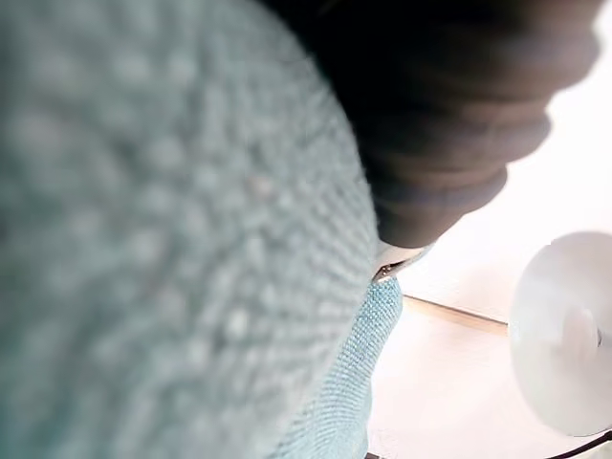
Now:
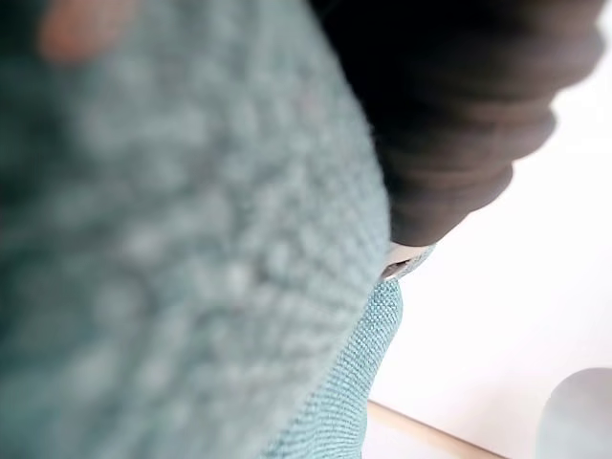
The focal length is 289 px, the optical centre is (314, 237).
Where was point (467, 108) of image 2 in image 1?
on the gripper
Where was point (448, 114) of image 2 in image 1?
on the gripper
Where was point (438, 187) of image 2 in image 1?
on the gripper
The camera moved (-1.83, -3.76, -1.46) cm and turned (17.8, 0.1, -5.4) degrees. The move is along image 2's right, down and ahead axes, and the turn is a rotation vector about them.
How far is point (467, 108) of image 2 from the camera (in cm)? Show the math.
Same point in image 1: it moves with the camera, so can't triangulate
Estimated depth ≈ 4.9 cm
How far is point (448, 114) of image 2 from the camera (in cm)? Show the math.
Same point in image 1: it moves with the camera, so can't triangulate
Estimated depth ≈ 5.0 cm
